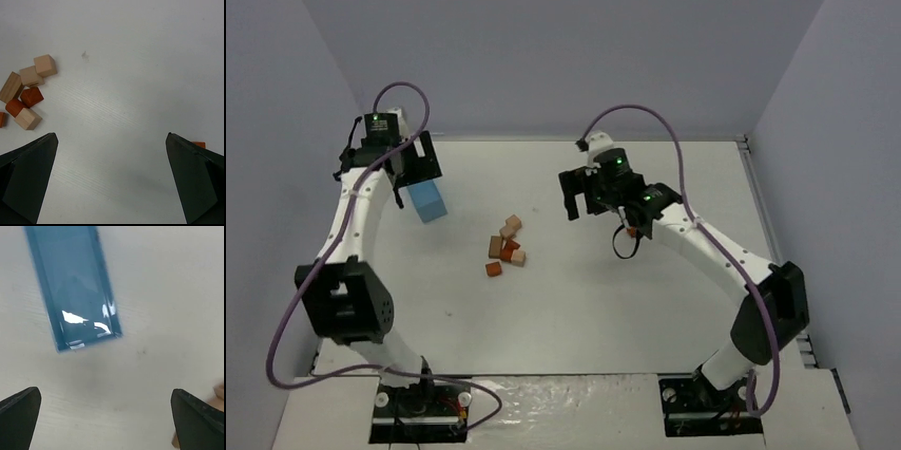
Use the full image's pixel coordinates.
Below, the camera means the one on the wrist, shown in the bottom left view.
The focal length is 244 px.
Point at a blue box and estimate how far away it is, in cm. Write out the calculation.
Pixel: (76, 281)
Endpoints: (39, 282), (105, 266)
Span in pixels = sqrt((105 - 39)**2 + (282 - 266)**2) = 68 px
Physical span ~ 9.1 cm
Distance = focal length * physical span / span in pixels = 244 * 9.1 / 68 = 32.7 cm
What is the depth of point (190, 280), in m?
0.344
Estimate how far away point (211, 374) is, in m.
0.365
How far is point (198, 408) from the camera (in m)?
0.106
